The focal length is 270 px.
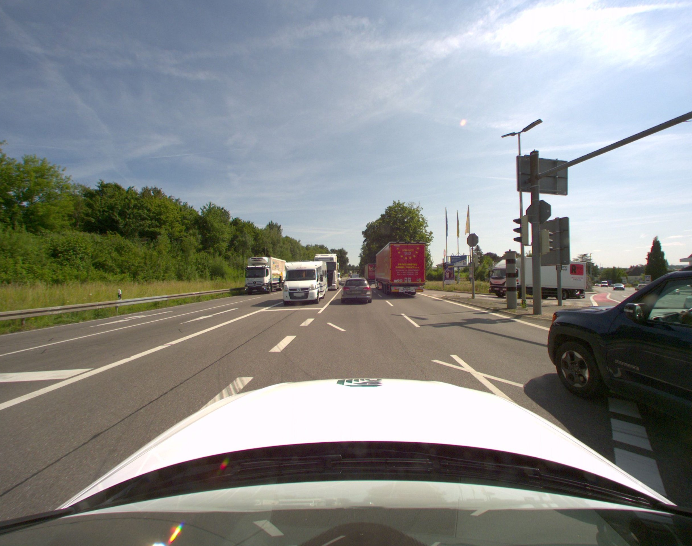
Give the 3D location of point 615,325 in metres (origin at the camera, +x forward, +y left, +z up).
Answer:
(2.85, -2.91, -0.56)

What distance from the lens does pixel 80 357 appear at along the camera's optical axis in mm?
6167

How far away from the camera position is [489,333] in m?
7.27

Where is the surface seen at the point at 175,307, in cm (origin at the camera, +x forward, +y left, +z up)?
(1871, 1124, -227)

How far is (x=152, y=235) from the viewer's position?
146 feet

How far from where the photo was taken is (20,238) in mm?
25354

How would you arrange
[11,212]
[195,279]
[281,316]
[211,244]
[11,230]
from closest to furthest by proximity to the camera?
1. [281,316]
2. [11,230]
3. [11,212]
4. [195,279]
5. [211,244]

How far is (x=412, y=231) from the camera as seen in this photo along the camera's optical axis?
5724cm

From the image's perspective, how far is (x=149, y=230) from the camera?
41245 millimetres

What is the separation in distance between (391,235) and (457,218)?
57.4ft

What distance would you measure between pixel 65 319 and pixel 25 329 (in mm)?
1531

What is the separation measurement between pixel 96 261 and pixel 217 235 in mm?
19576

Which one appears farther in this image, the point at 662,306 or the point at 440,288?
the point at 440,288

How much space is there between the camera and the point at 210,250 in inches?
1951

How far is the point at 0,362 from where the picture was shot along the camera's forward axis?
6.10 m

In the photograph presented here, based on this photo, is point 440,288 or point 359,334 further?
point 440,288

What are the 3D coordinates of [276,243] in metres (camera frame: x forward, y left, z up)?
(80.62, 19.97, 8.55)

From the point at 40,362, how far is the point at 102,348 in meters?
1.07

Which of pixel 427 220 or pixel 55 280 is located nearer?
pixel 55 280

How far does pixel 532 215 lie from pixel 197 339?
1219cm

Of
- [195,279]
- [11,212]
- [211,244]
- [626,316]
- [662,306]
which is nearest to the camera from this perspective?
[662,306]

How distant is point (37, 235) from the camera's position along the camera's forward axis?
30.6 meters

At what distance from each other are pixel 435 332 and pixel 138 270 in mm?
37362
